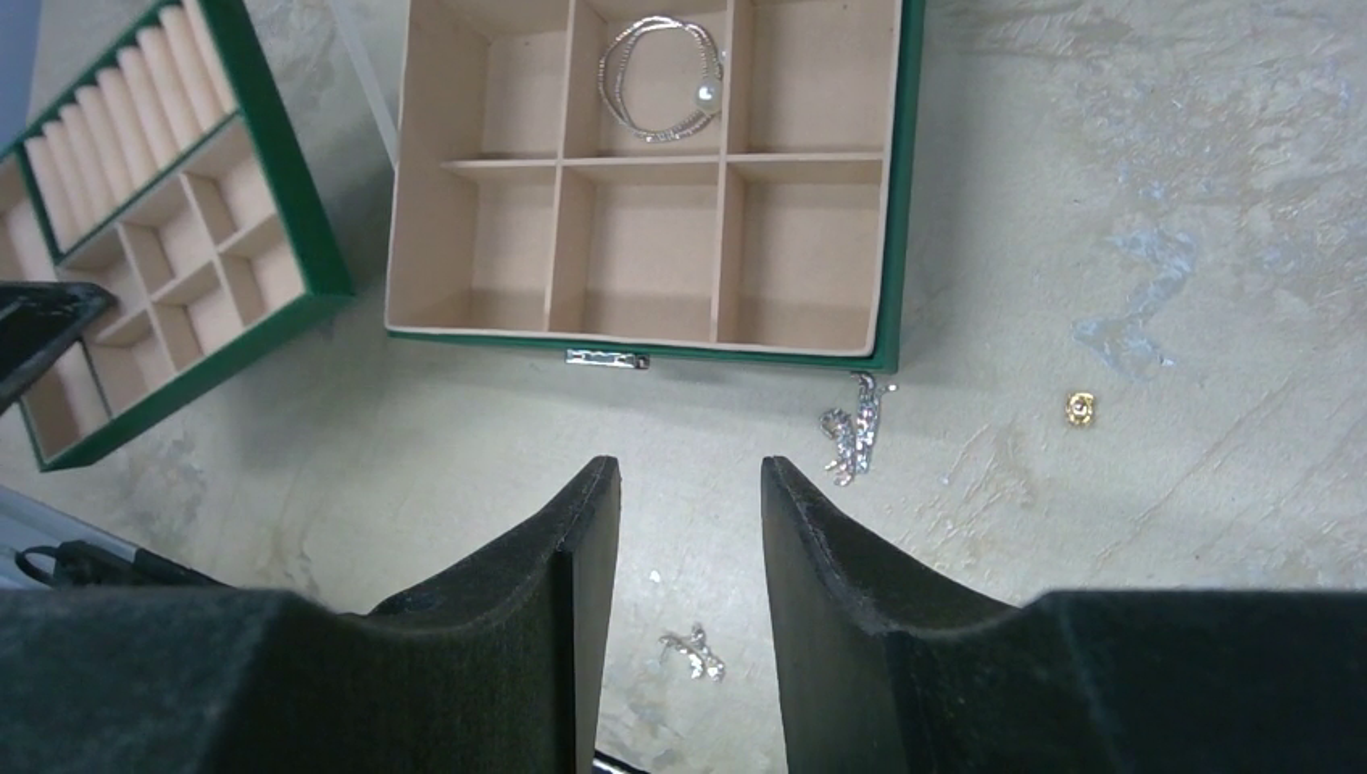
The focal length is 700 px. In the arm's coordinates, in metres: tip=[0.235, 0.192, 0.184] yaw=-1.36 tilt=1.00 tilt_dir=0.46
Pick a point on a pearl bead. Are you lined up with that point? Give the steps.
Pearl bead: at (710, 89)
Spot straight below the gripper: (835, 452)
Offset right in the picture ≈ -0.049 m
Offset up in the picture ≈ 0.162 m
Picture right, in the arm's axes = (cos(yaw), sin(yaw)) = (cos(-1.36), sin(-1.36)) = (0.209, -0.978)
Picture up, in the arm's axes = (-sin(yaw), cos(yaw)) = (0.978, 0.209)
Move = offset right × picture right + offset up × picture up = -0.049 × (0.209, -0.978) + 0.162 × (0.978, 0.209) = (0.148, 0.082) m
New position = tip + move = (0.235, 0.192) + (0.148, 0.082) = (0.383, 0.274) m
Length of the move = √(0.148² + 0.082²) = 0.169 m
Lined up (within 0.02 m)? 0.169 ≥ 0.02, so no
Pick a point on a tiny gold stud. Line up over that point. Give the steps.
Tiny gold stud: at (1079, 402)
Spot straight below the gripper: (835, 452)
Offset right in the picture ≈ 0.096 m
Offset up in the picture ≈ 0.020 m
Picture right, in the arm's axes = (cos(yaw), sin(yaw)) = (cos(-1.36), sin(-1.36)) = (0.209, -0.978)
Picture up, in the arm's axes = (-sin(yaw), cos(yaw)) = (0.978, 0.209)
Move = offset right × picture right + offset up × picture up = 0.096 × (0.209, -0.978) + 0.020 × (0.978, 0.209) = (0.040, -0.090) m
New position = tip + move = (0.235, 0.192) + (0.040, -0.090) = (0.275, 0.102) m
Length of the move = √(0.040² + (-0.090)²) = 0.098 m
Already lined up (within 0.02 m)? 0.098 ≥ 0.02, so no
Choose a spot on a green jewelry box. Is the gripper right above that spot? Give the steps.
Green jewelry box: at (158, 197)
Spot straight below the gripper: (835, 452)
Offset right in the picture ≈ -0.291 m
Offset up in the picture ≈ 0.118 m
Picture right, in the arm's axes = (cos(yaw), sin(yaw)) = (cos(-1.36), sin(-1.36)) = (0.209, -0.978)
Picture up, in the arm's axes = (-sin(yaw), cos(yaw)) = (0.978, 0.209)
Move = offset right × picture right + offset up × picture up = -0.291 × (0.209, -0.978) + 0.118 × (0.978, 0.209) = (0.055, 0.309) m
New position = tip + move = (0.235, 0.192) + (0.055, 0.309) = (0.290, 0.501) m
Length of the move = √(0.055² + 0.309²) = 0.314 m
Lined up (within 0.02 m)? 0.314 ≥ 0.02, so no
